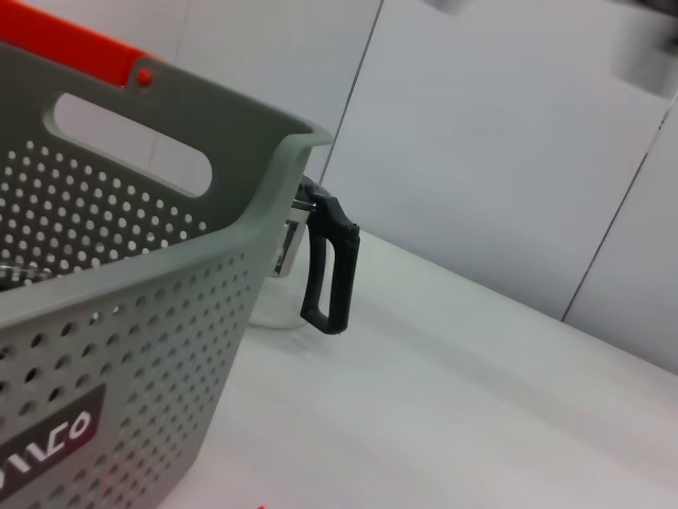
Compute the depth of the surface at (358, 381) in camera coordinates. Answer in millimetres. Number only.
510
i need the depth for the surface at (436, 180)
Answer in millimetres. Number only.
897
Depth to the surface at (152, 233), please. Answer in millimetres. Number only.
370
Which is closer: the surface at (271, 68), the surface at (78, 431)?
surface at (78, 431)
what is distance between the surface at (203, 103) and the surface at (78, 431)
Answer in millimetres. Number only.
199
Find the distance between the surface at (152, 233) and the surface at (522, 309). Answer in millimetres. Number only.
596
